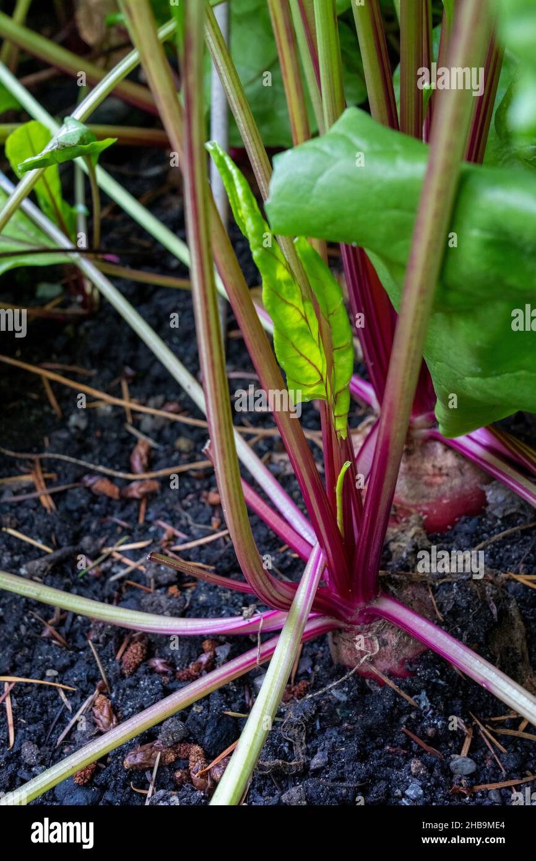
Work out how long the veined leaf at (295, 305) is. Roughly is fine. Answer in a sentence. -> It measures roughly 132 millimetres.
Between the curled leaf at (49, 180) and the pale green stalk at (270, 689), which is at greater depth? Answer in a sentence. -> The curled leaf is the more distant one.
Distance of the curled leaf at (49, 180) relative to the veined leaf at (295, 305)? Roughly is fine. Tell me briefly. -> Just about 270 millimetres.
